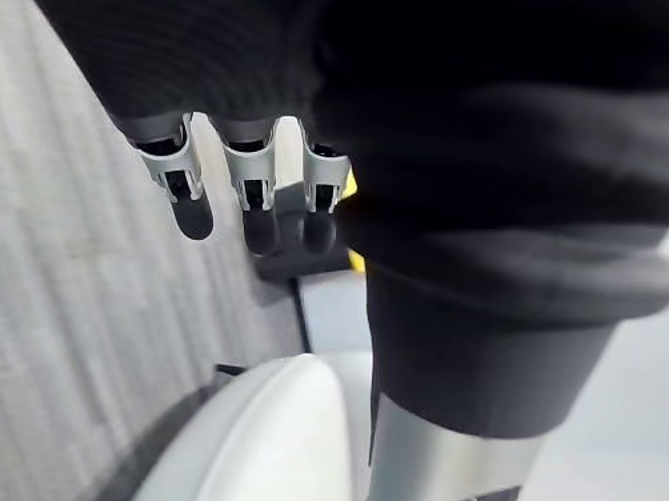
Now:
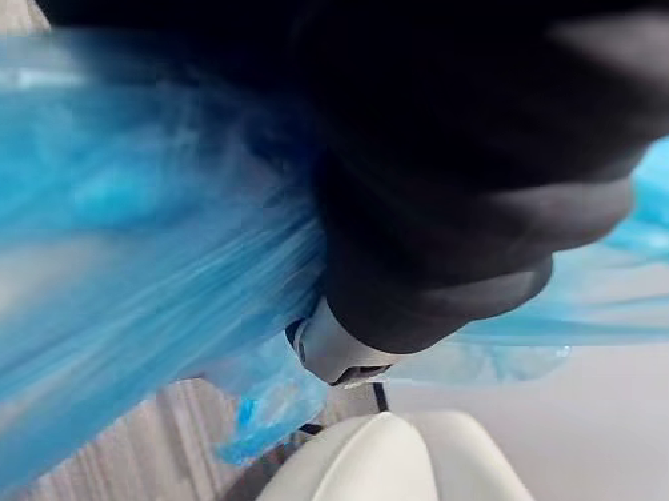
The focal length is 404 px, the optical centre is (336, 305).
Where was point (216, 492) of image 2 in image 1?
[135, 436]
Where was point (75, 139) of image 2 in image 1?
out of view
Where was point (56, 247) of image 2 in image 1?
out of view
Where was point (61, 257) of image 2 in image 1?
out of view
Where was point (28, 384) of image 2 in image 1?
out of view
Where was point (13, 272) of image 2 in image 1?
out of view
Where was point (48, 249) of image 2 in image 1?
out of view
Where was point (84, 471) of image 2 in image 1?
out of view
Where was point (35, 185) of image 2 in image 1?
out of view
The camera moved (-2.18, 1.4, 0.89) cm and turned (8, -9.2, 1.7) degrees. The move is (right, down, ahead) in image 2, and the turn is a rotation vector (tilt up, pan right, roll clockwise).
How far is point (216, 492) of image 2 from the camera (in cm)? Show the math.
In image 1: (135, 436)
Lens distortion: small
Without the rotation = (135, 436) rotated by (-8, 9.2, -1.7) degrees = (207, 496)
Shift in x = 207 − 216 = -9 px, too small to triangulate
Estimated depth ≈ 86.2 cm
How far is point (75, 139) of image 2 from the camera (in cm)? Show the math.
In image 1: out of view, so can't triangulate
Estimated depth ≈ 6.4 cm
